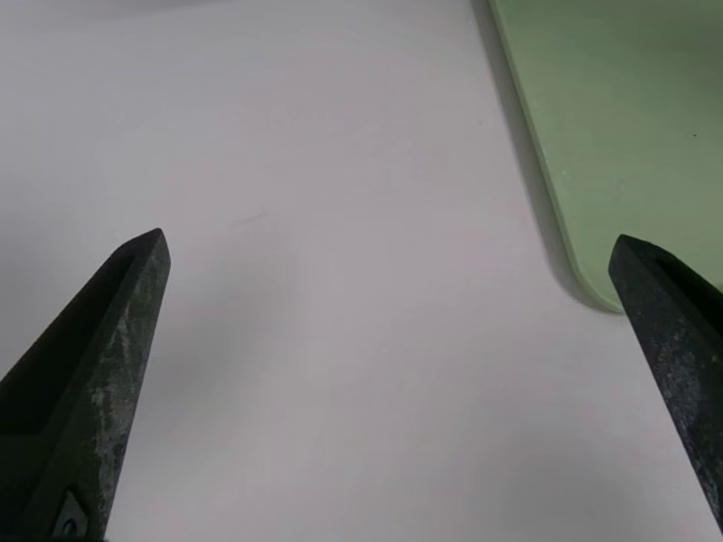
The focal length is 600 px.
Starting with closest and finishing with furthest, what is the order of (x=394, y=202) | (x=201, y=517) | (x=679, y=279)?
(x=679, y=279)
(x=201, y=517)
(x=394, y=202)

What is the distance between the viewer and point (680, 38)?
0.327m

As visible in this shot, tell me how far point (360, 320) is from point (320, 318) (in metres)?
0.020

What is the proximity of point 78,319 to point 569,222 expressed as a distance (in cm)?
25.8

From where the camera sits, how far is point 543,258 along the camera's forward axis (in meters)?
0.302

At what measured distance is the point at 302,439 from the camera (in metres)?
0.281

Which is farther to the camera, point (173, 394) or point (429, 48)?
point (429, 48)

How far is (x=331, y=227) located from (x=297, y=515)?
0.139 metres

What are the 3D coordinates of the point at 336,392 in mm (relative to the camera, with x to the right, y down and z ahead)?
(-12, 59, 286)

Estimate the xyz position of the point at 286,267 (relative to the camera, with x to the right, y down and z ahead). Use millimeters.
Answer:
(-38, -2, 298)

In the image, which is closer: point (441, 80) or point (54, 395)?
point (54, 395)

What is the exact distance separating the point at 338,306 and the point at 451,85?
0.134m

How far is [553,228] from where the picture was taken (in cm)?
30.6

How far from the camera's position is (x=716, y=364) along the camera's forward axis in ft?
0.301

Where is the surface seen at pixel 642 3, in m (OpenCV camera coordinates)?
(0.155, -0.148, 0.331)

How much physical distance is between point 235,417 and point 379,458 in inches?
2.78

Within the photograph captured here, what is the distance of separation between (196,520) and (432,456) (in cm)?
11.4

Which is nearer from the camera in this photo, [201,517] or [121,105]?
[201,517]

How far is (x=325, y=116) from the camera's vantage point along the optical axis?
12.42 inches

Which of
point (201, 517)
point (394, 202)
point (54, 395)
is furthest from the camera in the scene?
point (394, 202)

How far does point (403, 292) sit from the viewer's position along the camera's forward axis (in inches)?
11.70

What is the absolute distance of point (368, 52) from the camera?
1.062 ft

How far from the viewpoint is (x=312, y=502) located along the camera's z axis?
276 mm
